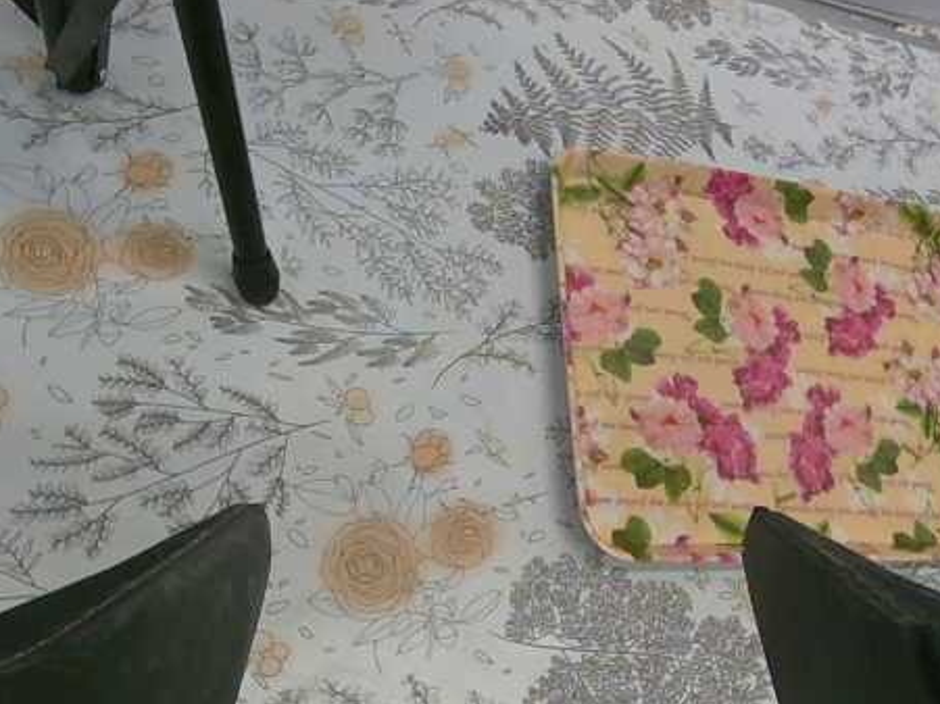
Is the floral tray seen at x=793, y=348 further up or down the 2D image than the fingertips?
up
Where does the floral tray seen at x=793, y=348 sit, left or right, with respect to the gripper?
right
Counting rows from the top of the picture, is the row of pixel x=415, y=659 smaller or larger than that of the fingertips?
larger
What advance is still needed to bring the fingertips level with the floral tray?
23.2 centimetres
